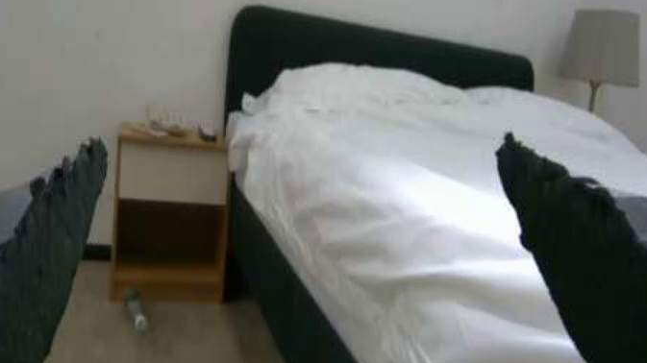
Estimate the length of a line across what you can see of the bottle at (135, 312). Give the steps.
Actual size ≈ 15.5 cm
Endpoints: (129, 289), (142, 334)
Size in the image = √((142 - 129)² + (334 - 289)²) = 47 px
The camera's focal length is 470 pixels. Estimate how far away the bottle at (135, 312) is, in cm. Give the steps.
Depth = focal length · actual size / size in the image = 470 · 15.5 / 47 = 155.0 cm
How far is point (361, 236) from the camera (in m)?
0.712
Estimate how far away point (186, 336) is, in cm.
149.3
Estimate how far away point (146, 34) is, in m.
1.844
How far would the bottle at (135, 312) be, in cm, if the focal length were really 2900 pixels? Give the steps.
Depth = focal length · actual size / size in the image = 2900 · 15.5 / 47 = 956.4 cm
